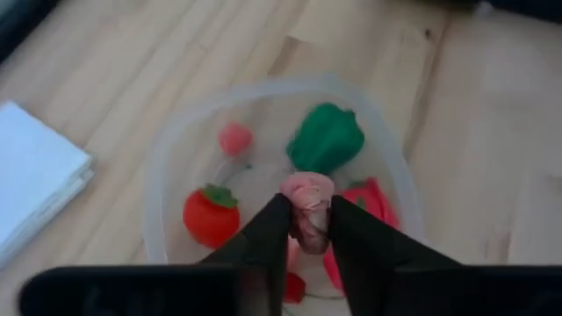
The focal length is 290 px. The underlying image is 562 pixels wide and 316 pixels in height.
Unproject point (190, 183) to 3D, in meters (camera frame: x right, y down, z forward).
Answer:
(-0.076, 0.018, 0.232)

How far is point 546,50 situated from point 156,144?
0.377 metres

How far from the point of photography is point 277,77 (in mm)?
267

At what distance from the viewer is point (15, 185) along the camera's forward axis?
0.224 metres

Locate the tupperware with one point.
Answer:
[162,167]

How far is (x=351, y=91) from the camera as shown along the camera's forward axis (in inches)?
10.21

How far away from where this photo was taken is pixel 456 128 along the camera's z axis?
0.802 feet

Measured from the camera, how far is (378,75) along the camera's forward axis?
0.266 m

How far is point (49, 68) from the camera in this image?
27.7 centimetres

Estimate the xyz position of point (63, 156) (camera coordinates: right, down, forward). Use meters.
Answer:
(-0.180, -0.003, 0.232)

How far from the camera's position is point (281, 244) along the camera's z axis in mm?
73

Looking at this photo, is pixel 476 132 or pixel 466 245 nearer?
pixel 466 245

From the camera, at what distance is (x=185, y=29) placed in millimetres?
291

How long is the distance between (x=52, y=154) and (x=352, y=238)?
26.1 cm

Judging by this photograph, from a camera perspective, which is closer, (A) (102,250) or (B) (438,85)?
(A) (102,250)

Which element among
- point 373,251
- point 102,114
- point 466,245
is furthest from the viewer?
point 102,114

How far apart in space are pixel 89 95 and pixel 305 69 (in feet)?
0.672

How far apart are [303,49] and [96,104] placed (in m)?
0.202
